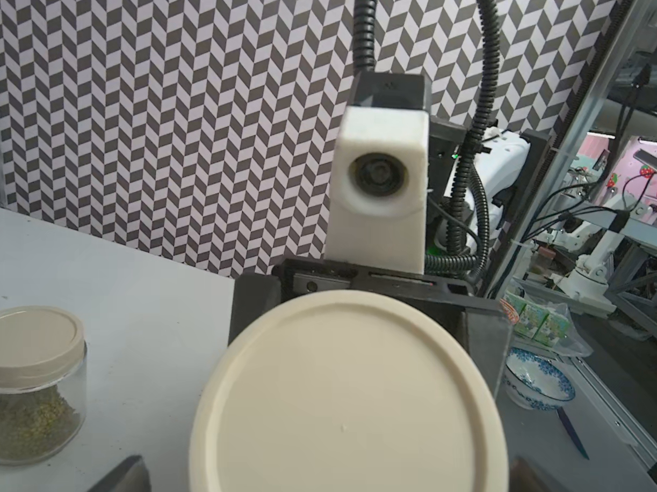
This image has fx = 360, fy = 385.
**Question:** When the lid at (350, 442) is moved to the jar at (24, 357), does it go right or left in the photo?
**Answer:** Left

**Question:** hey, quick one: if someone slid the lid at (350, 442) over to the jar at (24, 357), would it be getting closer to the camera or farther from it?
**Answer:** Farther

